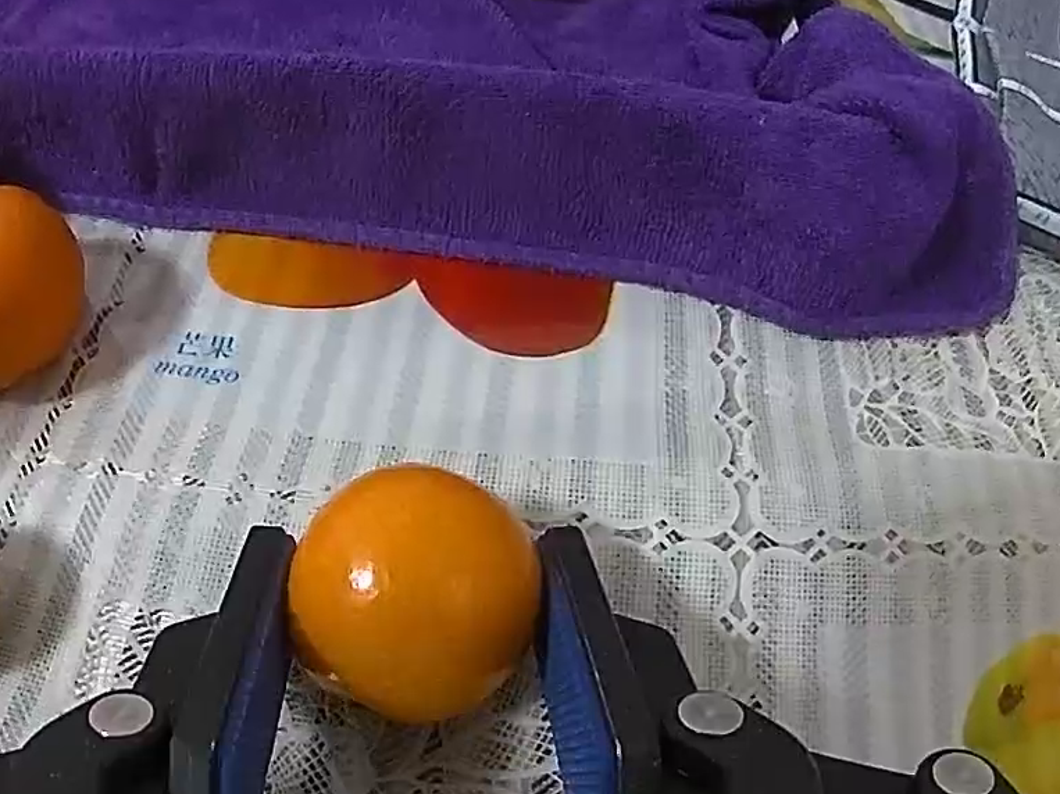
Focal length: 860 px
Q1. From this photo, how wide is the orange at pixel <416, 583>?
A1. around 3.1 cm

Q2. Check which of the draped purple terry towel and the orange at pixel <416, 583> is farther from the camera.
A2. the draped purple terry towel

